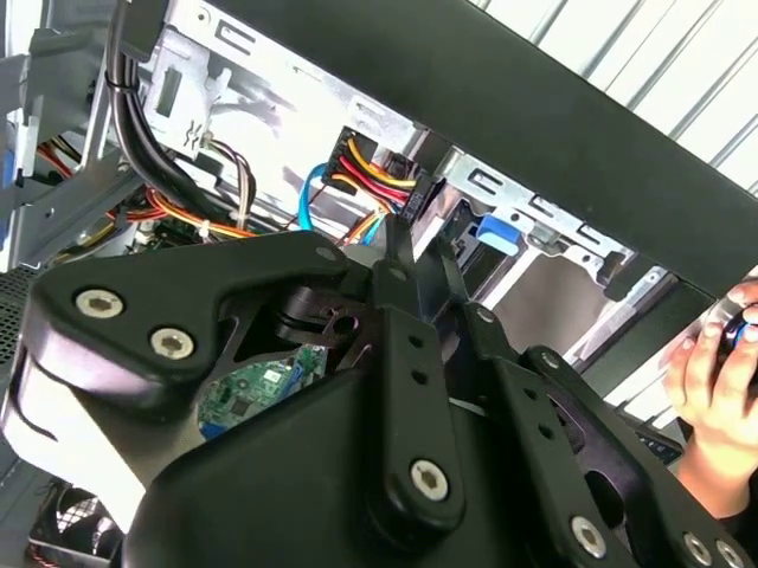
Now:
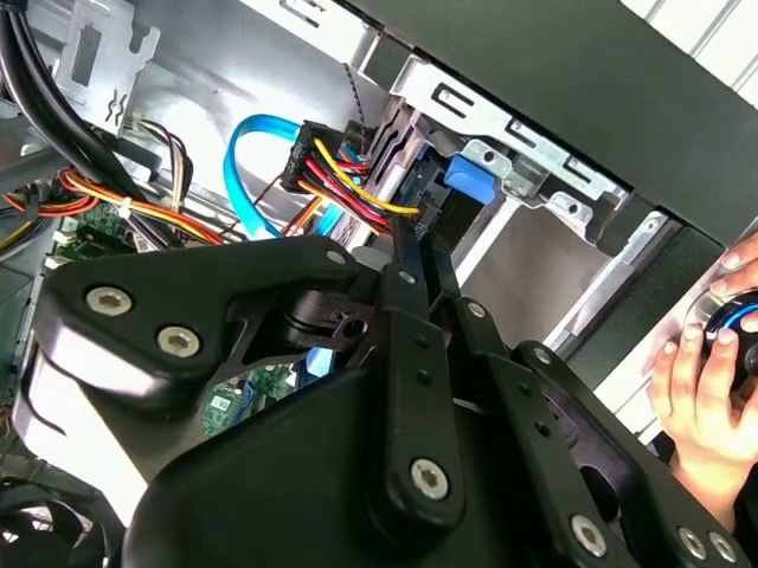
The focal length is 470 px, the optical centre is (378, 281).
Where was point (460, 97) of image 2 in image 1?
[491, 179]
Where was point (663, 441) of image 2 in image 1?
[679, 427]
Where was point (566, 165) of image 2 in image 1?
[580, 230]
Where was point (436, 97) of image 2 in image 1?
[471, 179]
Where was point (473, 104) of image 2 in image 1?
[502, 184]
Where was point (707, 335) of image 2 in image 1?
[726, 334]
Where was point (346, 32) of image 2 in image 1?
[399, 130]
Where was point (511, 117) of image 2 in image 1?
[534, 194]
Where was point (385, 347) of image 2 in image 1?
on the gripper
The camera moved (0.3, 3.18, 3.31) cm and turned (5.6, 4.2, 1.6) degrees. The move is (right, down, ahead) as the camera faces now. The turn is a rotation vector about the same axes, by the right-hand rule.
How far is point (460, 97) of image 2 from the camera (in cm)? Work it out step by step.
Match in image 1: (491, 179)
Lens distortion: small
Corrected for the turn = (491, 179) rotated by (-5.6, -4.2, -1.6) degrees = (451, 225)
Shift in y = 225 − 97 = 128 px
Pixels from centre = 225 − 281 = -56 px
Depth = (focal length × move down − pixels from centre × move ahead) / shift = (470 × 3.18 − (-56) × 3.31) / 128 = (1494.6 − (-185.36)) / 128 = 1679.96 / 128 = 13.1 cm
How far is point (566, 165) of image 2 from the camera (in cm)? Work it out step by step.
Match in image 1: (580, 230)
Lens distortion: small
Corrected for the turn = (580, 230) rotated by (-5.6, -4.2, -1.6) degrees = (538, 272)
Shift in y = 272 − 165 = 107 px
Pixels from centre = 272 − 281 = -9 px
Depth = (focal length × move down − pixels from centre × move ahead) / shift = (470 × 3.18 − (-9) × 3.31) / 107 = (1494.6 − (-29.79)) / 107 = 1524.39 / 107 = 14.2 cm
